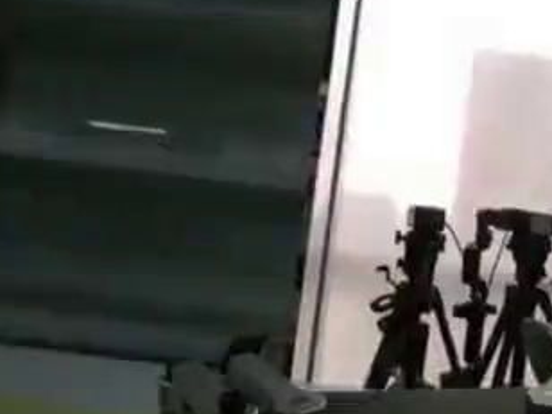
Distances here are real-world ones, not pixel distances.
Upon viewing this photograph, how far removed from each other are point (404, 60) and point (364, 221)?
517mm

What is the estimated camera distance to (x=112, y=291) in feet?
5.350

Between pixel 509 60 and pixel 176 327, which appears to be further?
pixel 509 60

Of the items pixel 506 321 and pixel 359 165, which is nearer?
pixel 506 321

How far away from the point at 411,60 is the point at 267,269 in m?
0.758

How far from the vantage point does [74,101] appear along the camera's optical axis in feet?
5.636

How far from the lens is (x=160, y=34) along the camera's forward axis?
1.516 m

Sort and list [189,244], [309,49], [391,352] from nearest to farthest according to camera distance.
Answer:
[391,352] → [309,49] → [189,244]

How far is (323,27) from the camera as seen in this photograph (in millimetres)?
1290

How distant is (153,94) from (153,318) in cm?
61.5

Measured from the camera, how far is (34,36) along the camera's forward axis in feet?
5.648

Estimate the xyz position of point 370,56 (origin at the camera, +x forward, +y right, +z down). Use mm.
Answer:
(1755, 282, -447)

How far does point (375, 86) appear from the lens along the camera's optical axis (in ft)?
5.739

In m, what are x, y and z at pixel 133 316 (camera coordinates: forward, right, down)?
(1.423, -0.312, 0.247)

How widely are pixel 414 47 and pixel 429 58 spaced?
5.4 centimetres

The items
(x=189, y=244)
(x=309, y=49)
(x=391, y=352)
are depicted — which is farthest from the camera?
(x=189, y=244)

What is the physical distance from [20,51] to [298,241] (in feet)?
2.966

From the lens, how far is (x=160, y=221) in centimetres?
162.7

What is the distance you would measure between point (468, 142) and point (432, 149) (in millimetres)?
113

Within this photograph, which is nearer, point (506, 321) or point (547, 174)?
point (506, 321)

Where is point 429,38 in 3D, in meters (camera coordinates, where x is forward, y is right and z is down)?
(1.749, 0.462, -0.510)

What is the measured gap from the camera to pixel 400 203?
1.700 metres

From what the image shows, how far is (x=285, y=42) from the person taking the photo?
55.28 inches
